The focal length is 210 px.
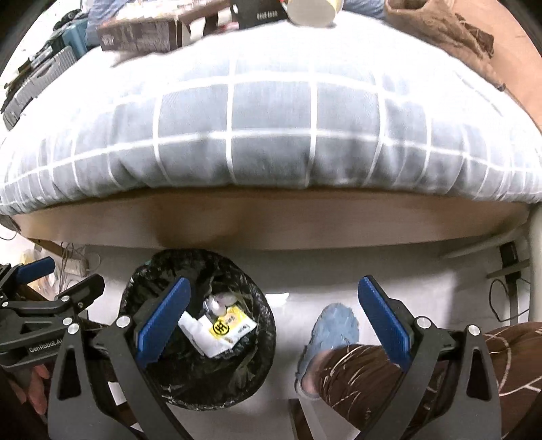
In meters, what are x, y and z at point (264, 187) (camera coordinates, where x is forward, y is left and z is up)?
(0.173, 0.010, 0.028)

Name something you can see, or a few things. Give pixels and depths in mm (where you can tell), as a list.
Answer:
- cup (310, 12)
- floor (423, 270): 553 mm

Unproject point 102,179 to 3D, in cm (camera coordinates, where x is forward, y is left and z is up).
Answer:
(11.8, 13.5, 3.2)

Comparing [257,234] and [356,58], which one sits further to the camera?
[257,234]

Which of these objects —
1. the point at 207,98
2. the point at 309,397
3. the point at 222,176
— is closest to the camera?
the point at 207,98

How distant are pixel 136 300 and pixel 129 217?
7.54 inches

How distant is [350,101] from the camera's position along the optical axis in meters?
0.108

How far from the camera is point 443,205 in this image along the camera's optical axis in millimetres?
210

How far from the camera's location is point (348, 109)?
0.358 ft

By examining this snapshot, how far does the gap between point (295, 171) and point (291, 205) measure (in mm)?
75

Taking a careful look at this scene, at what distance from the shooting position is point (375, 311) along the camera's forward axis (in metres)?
0.087

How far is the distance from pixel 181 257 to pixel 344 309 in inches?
15.94

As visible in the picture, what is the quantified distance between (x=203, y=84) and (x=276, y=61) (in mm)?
48

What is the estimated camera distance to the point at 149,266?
11.96 inches

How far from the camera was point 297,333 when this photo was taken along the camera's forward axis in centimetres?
48.3

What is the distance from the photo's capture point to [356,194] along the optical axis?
18.4 cm

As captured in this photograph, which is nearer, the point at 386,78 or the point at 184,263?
the point at 386,78

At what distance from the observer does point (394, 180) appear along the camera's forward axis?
0.141m
